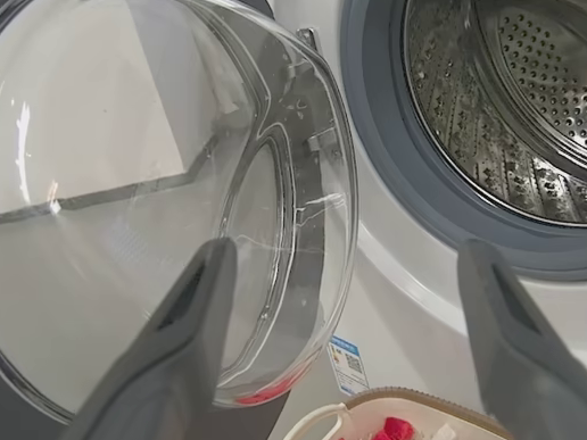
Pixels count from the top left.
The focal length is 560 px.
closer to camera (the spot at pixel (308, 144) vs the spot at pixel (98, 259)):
the spot at pixel (98, 259)
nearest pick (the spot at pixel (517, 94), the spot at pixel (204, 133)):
the spot at pixel (204, 133)
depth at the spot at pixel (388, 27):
479 mm
